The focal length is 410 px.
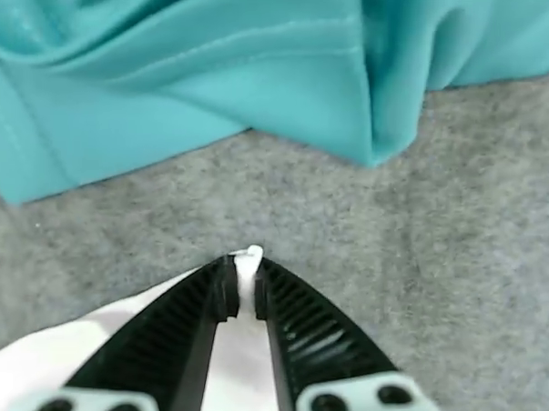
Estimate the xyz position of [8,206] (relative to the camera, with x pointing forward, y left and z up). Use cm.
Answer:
(11.0, 7.2, 0.0)

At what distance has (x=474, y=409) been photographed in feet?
0.505

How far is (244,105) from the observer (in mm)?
89

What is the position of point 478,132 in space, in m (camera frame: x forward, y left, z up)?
(0.104, -0.050, 0.018)

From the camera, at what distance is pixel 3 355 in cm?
13.4

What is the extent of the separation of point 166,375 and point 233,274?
0.133ft

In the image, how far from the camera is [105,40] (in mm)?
69

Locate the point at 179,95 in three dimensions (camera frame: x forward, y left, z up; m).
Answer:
(0.091, 0.021, 0.024)

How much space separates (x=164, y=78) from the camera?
0.274ft

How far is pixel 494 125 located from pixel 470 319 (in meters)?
0.063

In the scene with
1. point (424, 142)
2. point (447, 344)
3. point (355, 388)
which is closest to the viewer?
point (355, 388)

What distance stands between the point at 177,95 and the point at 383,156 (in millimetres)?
49

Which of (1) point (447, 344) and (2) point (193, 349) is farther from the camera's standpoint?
(1) point (447, 344)

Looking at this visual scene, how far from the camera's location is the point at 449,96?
0.099 metres

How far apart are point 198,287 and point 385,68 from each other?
0.071 meters

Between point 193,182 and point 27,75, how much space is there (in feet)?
0.146

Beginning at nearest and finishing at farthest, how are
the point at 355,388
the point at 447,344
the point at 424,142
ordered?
the point at 355,388
the point at 424,142
the point at 447,344

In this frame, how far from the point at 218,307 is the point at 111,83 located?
0.064m

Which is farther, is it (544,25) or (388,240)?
(388,240)

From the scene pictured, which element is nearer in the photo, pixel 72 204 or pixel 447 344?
pixel 72 204

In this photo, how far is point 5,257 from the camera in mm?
118

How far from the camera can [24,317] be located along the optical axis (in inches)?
5.08

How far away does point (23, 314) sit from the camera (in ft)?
0.421
